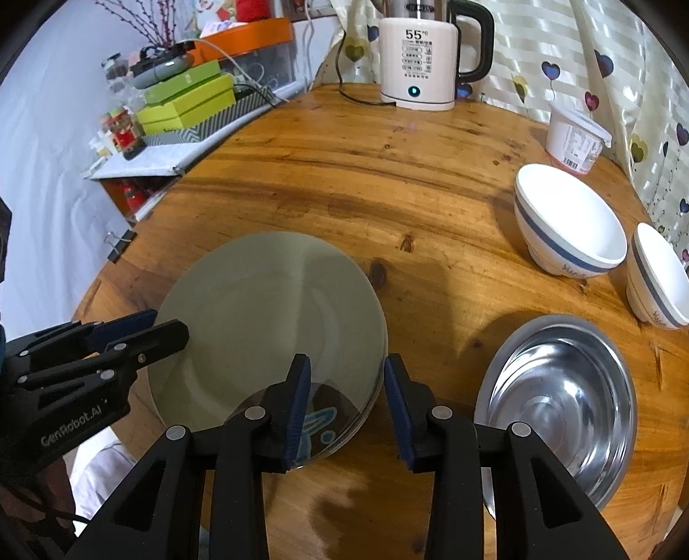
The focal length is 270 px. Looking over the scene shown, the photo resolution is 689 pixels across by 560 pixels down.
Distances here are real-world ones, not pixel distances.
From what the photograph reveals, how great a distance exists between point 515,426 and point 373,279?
0.14 meters

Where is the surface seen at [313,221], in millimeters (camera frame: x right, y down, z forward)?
(-28, -53, 235)

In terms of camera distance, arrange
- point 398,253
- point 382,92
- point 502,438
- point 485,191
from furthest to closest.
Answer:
1. point 382,92
2. point 485,191
3. point 398,253
4. point 502,438

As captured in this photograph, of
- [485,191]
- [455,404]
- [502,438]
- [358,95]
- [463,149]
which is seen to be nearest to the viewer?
[502,438]

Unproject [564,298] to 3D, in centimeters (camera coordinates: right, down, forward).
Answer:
(18.2, 1.3, 16.7)

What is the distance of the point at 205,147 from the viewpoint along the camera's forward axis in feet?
1.37

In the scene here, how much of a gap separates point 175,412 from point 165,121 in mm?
583

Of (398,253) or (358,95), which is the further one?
(358,95)

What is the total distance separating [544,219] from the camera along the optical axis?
0.14 metres

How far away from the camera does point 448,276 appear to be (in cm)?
19.0

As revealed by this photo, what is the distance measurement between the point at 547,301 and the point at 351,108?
426mm

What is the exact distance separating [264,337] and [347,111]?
0.41 m

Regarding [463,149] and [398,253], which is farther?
[463,149]

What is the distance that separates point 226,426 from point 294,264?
117 mm

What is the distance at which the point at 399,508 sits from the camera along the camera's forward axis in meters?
0.10

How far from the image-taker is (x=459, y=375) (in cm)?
14.8

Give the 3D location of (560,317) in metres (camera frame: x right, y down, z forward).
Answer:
(0.128, 0.021, 0.119)

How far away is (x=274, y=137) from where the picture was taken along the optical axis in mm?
357

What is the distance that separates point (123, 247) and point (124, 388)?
0.28 m

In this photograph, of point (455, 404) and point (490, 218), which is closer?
point (455, 404)

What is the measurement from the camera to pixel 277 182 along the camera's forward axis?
0.28m

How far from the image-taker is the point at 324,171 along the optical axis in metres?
0.28

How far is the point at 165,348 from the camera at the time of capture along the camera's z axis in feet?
0.40
